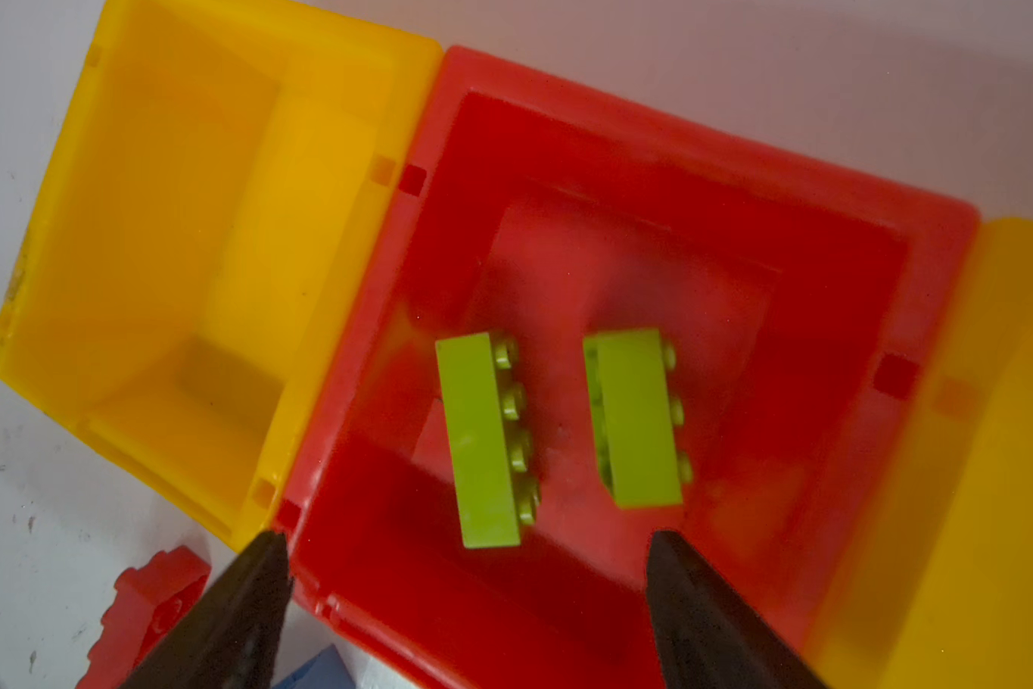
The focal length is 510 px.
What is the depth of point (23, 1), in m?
0.30
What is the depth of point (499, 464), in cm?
16.3
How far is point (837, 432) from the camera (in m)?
0.10
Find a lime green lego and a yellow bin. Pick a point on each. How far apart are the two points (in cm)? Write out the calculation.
Lime green lego: pixel (491, 450), depth: about 16.4 cm
Yellow bin: pixel (224, 172), depth: about 22.6 cm
Gap in the image plane: about 14.9 cm
Depth gap = 22.6 - 16.4 = 6.2 cm
Distance = sqrt(gap in the image plane^2 + depth gap^2) = sqrt(14.9^2 + 6.2^2) = 16.1 cm
